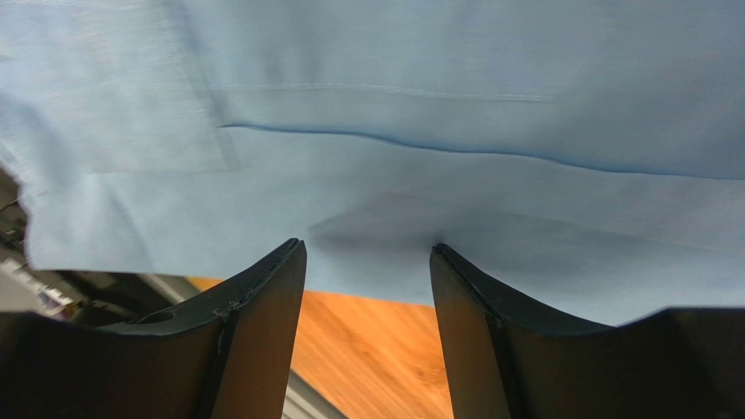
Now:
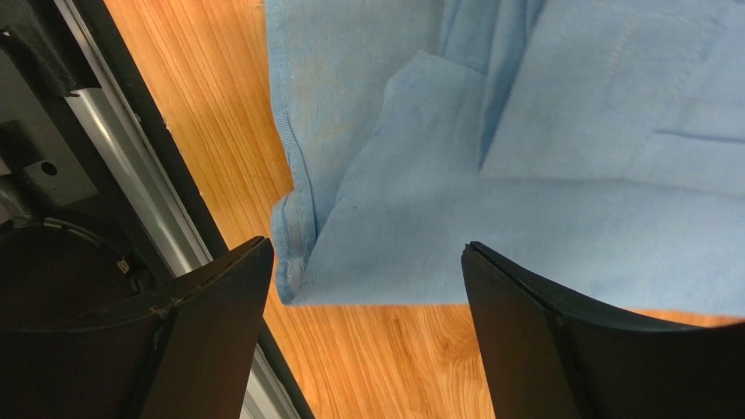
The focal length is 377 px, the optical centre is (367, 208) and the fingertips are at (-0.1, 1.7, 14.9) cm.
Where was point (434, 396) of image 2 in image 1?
[433, 408]
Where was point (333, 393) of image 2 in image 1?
[346, 398]
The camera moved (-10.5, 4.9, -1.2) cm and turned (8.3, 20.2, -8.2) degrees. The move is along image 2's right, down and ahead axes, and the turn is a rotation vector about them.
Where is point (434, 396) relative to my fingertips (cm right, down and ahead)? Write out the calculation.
Match in image 1: (433, 408)
Lens distortion: small
Without the rotation = (433, 408) rotated by (-8.3, -20.2, 8.2) degrees = (262, 487)
Disparity in x = 262 - 434 = -172 px
Pixels from centre = 262 - 367 = -105 px
Depth = (focal length × move right - pixels from centre × move ahead) / disparity = (377 × (-10.5) - (-105) × (-1.2)) / (-172) = (-3958.5 - 126) / (-172) = -4084.5 / (-172) = 23.7 cm
Right of the camera = (x - centre x) × depth / focal length = (434 - 367) × 23.7 / 377 = 4.2 cm
Down from the camera = (y - centre y) × depth / focal length = (396 - 208) × 23.7 / 377 = 11.8 cm
Offset = (right, down, depth) - fingertips = (4.2, 11.8, 23.7) - (-0.1, 1.7, 14.9) = (4.3, 10.1, 8.8) cm
Between the fingers? no
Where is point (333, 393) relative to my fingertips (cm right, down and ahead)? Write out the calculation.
Match in image 1: (346, 398)
Lens distortion: small
Without the rotation = (346, 398) rotated by (-8.3, -20.2, 8.2) degrees = (156, 482)
Disparity in x = 156 - 333 = -177 px
Pixels from centre = 156 - 367 = -211 px
Depth = (focal length × move right - pixels from centre × move ahead) / disparity = (377 × (-10.5) - (-211) × (-1.2)) / (-177) = (-3958.5 - 253.2) / (-177) = -4211.7 / (-177) = 23.8 cm
Right of the camera = (x - centre x) × depth / focal length = (333 - 367) × 23.8 / 377 = -2.1 cm
Down from the camera = (y - centre y) × depth / focal length = (393 - 208) × 23.8 / 377 = 11.7 cm
Offset = (right, down, depth) - fingertips = (-2.1, 11.7, 23.8) - (-0.1, 1.7, 14.9) = (-2.0, 10.0, 8.9) cm
Between the fingers? no
